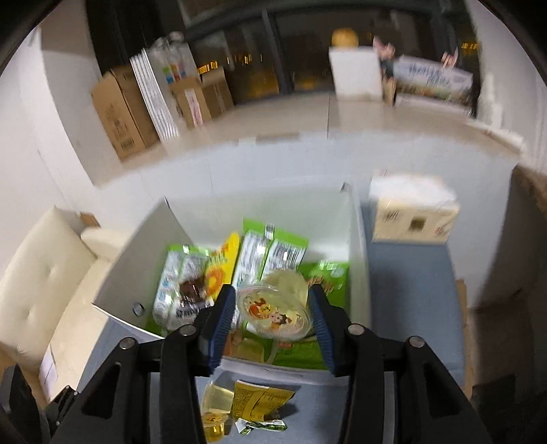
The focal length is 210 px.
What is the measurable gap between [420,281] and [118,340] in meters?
0.486

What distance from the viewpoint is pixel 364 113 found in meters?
0.396

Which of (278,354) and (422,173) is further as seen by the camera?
(422,173)

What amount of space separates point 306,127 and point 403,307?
0.357m

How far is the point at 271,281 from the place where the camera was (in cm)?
11.4

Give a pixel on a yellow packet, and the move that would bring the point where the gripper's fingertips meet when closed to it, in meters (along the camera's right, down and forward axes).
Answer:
[222, 266], offset (-0.066, 0.005, 0.153)

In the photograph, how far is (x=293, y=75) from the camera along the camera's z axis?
68.1 cm

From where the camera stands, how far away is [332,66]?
0.481 metres

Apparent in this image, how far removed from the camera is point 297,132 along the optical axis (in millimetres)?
363

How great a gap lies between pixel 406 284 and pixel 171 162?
55.0cm

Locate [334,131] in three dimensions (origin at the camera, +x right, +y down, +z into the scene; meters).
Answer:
(0.116, -0.188, 0.331)

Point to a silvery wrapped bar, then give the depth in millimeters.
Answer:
[178,290], 271 millimeters

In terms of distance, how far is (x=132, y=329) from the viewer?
16.0cm

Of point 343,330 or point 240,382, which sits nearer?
point 343,330

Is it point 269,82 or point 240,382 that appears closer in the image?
point 240,382

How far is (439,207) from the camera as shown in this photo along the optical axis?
0.211 m

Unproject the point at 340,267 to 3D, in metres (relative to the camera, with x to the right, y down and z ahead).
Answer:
(0.091, 0.041, 0.260)

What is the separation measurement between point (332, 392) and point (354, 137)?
0.381 metres

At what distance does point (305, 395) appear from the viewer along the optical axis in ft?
0.572
